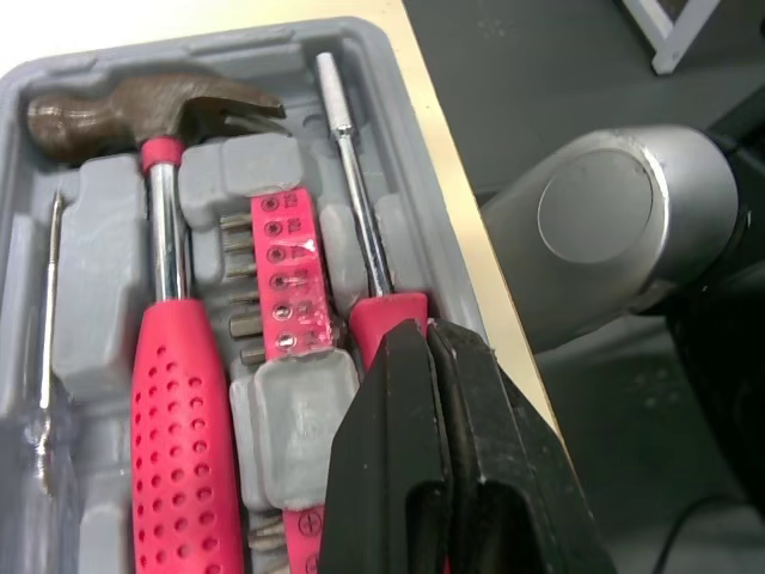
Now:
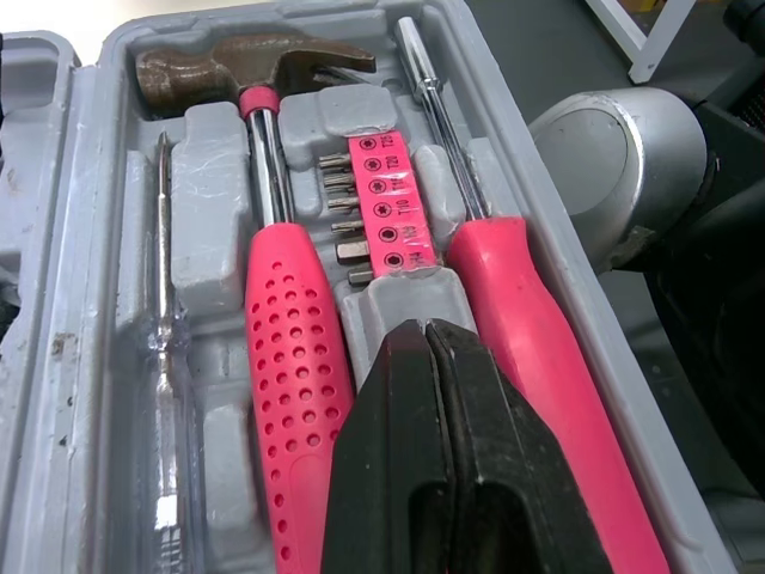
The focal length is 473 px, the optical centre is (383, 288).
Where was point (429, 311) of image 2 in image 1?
[319, 399]
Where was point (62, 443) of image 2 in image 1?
out of view
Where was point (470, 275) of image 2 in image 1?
[366, 355]
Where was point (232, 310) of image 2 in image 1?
[122, 392]
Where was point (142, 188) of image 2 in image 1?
[28, 259]
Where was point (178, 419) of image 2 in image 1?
[52, 522]
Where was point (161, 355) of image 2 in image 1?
[40, 451]
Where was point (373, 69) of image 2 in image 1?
[282, 115]
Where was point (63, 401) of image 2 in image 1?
out of view
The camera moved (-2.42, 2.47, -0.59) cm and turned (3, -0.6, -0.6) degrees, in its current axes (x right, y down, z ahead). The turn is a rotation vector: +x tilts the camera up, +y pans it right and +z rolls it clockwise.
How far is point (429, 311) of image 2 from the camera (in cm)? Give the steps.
In image 1: (319, 399)
Lens distortion: small
With the camera's turn undone = (319, 399) rotated by (-3, 0.6, 0.6) degrees = (322, 425)
Parallax in y = 425 - 311 = 114 px
Pixels from centre = 425 - 288 = 137 px
Depth = (focal length * move down - pixels from centre * move ahead) / parallax = (473 * 2.47 - 137 * (-0.59)) / 114 = (1168.31 - (-80.83)) / 114 = 1249.14 / 114 = 11.0 cm
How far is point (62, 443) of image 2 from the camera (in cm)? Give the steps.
In image 1: out of view, so can't triangulate
Estimated depth ~ 9.0 cm
